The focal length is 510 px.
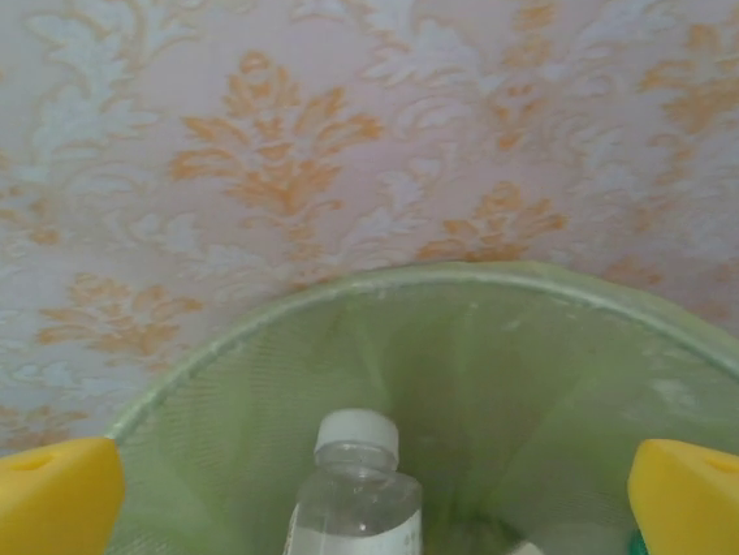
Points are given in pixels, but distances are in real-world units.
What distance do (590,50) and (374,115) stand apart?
0.205 ft

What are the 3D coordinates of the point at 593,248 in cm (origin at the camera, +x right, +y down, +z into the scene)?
(9.7, -1.3, 22.0)

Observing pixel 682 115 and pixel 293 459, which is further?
pixel 293 459

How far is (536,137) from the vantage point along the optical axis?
162 mm

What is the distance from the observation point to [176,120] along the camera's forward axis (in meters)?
0.129

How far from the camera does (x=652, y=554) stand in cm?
8.9

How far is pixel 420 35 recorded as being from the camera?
4.96 inches

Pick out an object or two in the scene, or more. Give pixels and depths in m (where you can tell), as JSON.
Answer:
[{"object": "bin", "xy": [505, 365], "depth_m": 0.217}, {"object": "white-capped bottle", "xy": [351, 513]}]

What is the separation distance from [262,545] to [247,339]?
140 mm

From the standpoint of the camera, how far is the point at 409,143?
0.501ft

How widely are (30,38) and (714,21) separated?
17.3cm

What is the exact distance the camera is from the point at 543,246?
0.211m

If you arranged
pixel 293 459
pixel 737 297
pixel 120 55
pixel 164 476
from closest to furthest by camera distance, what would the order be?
pixel 120 55, pixel 164 476, pixel 293 459, pixel 737 297

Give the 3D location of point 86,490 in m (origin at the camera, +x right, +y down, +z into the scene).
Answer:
(-0.047, 0.035, 0.084)

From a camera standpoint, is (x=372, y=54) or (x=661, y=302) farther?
(x=661, y=302)

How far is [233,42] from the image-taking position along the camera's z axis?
117 mm

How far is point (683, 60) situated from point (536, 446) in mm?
182

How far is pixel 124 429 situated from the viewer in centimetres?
16.5
